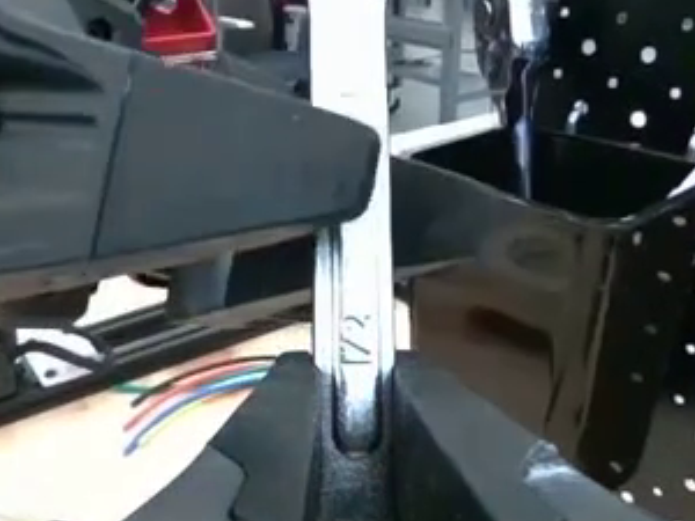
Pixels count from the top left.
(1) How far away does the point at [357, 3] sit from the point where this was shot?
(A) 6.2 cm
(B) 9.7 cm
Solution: (B)
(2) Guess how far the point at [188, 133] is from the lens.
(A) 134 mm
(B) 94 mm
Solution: (B)
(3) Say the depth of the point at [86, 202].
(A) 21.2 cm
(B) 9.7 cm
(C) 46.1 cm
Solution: (B)
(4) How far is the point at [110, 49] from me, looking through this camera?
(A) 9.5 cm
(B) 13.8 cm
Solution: (A)
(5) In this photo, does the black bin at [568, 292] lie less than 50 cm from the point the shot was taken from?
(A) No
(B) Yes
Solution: (B)
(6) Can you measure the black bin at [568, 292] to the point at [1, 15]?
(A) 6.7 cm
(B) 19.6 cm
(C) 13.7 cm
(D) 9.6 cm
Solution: (B)
